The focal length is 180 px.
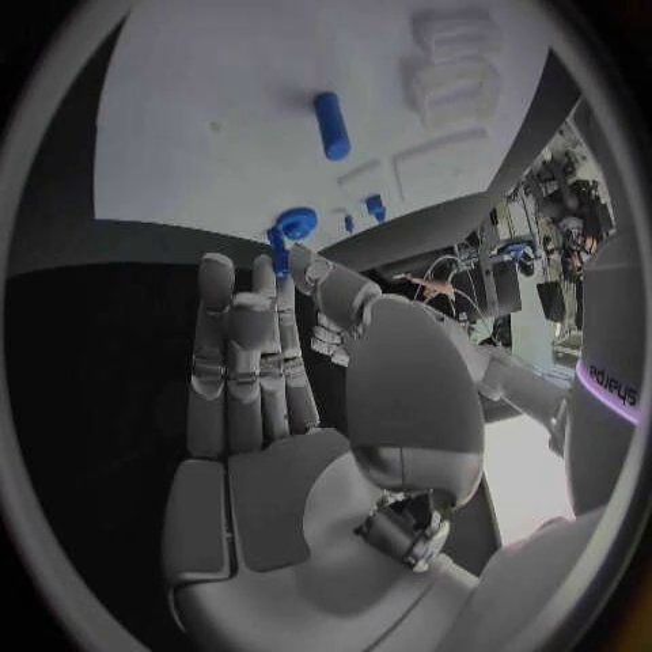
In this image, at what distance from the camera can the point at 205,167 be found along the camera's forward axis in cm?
11.7

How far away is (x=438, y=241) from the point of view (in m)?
0.504

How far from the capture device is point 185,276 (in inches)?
10.77

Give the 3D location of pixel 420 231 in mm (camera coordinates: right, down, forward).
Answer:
(255, -193, 406)

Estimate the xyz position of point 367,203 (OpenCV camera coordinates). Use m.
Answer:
(0.063, -0.134, 0.224)

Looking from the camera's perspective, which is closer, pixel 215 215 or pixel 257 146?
pixel 257 146

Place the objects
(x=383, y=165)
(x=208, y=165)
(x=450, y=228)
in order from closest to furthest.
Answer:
1. (x=208, y=165)
2. (x=383, y=165)
3. (x=450, y=228)

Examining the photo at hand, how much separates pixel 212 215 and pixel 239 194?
0.145 feet

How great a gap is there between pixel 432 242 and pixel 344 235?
0.369 metres

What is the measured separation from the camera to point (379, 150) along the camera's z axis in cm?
14.7

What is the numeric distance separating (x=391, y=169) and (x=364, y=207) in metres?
0.081

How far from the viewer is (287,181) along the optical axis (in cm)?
17.2

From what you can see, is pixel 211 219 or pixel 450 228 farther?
pixel 450 228

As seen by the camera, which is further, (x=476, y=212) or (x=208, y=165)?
(x=476, y=212)

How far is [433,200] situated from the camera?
0.820ft

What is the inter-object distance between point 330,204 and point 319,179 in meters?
0.056

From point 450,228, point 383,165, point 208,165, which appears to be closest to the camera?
point 208,165

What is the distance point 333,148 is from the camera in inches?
3.40

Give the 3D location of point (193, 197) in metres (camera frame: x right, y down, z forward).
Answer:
(-0.130, -0.105, 0.142)

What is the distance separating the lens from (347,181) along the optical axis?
19.1cm

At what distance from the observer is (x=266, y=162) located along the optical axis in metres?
0.139

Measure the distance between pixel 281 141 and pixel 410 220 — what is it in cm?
31.2

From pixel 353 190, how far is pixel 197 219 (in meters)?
0.198
